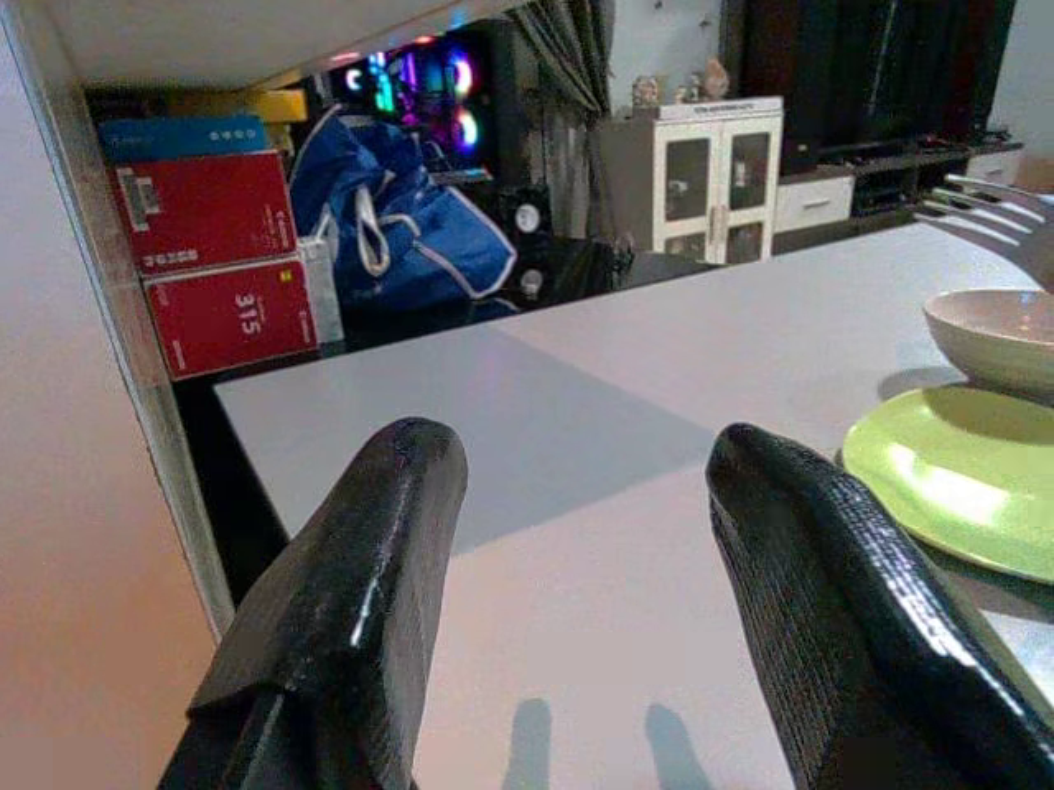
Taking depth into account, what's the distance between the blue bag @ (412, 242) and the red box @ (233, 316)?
23.4 centimetres
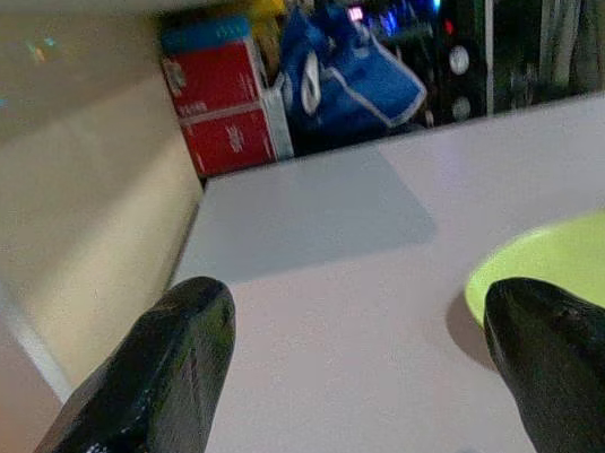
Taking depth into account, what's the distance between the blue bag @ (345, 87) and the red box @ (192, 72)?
27.1 centimetres
